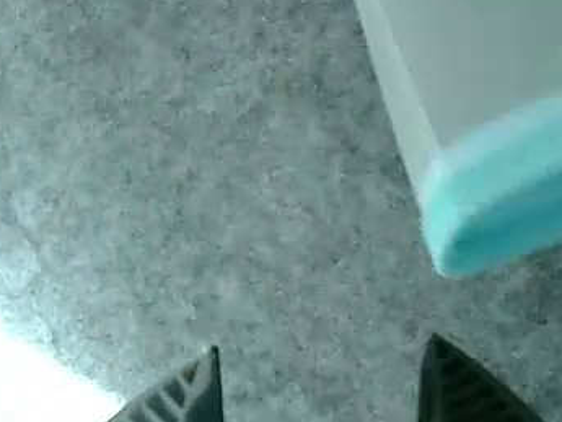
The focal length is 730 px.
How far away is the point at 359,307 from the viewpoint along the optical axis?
23.7 cm

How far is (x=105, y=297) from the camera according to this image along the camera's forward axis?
0.870 feet

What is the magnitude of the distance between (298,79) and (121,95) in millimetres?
66

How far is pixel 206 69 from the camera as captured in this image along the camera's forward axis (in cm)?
25.8

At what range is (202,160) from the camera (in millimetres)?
257

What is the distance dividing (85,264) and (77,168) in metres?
0.04

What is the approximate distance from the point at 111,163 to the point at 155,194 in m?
0.02

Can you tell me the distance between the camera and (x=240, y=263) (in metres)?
0.25

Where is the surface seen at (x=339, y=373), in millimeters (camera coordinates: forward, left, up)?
(237, -19, -53)

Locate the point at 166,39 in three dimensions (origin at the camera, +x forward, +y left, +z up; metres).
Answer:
(0.263, 0.040, 0.059)

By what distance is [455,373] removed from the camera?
0.388ft

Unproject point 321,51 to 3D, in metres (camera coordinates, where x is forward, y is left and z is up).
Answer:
(0.246, -0.013, 0.052)

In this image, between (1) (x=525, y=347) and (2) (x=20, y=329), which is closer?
(1) (x=525, y=347)

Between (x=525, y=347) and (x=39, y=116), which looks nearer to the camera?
(x=525, y=347)

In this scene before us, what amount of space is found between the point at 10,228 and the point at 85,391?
6.7 cm

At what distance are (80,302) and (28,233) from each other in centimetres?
3.3

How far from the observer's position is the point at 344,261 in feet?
0.78

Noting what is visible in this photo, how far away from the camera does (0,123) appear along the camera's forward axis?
0.928 ft

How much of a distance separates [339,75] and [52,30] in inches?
4.33

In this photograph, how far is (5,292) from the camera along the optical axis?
0.913ft
